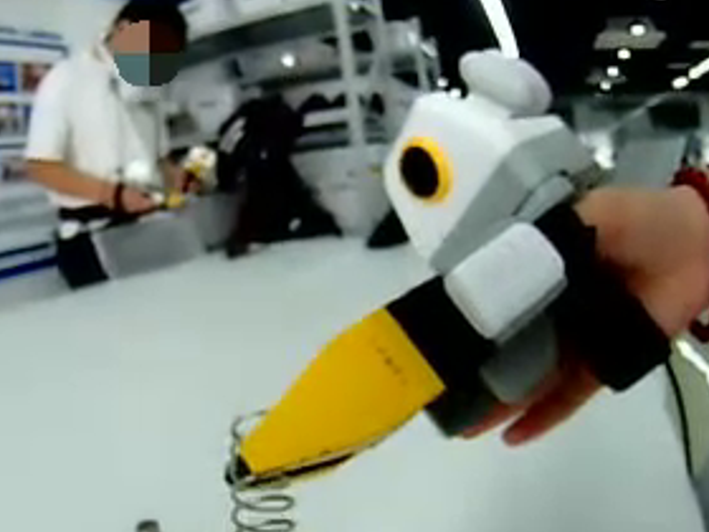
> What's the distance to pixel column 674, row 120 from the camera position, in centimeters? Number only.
465.7
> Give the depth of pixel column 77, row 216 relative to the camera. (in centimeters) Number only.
143.9
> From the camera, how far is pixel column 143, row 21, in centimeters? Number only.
137.5
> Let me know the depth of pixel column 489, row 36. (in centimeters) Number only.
532.6
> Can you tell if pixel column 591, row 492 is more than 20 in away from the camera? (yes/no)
no
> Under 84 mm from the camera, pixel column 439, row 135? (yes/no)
no
